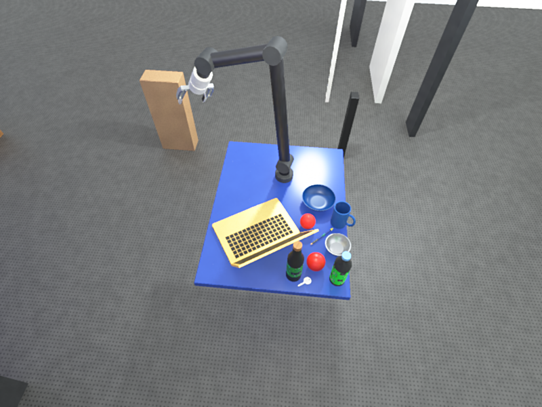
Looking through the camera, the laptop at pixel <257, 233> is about 1.37 m away.
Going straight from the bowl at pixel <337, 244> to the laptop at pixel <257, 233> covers 0.34 m.
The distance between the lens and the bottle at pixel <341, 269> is 1.14 m.
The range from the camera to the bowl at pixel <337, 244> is 1.35 m.
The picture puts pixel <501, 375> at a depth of 1.78 m.
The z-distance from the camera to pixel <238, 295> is 2.03 m.
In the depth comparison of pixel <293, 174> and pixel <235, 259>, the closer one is pixel <235, 259>.
